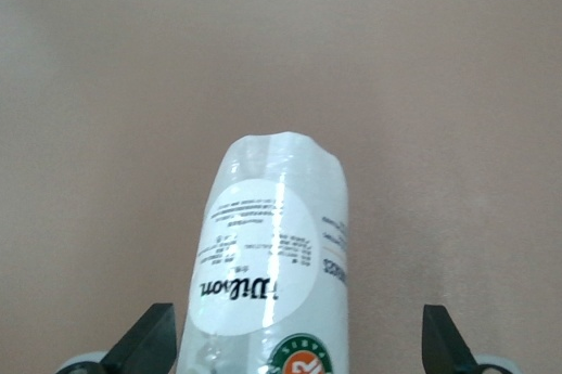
jaw tip to the can near x=270, y=285 distance: 2.2 centimeters
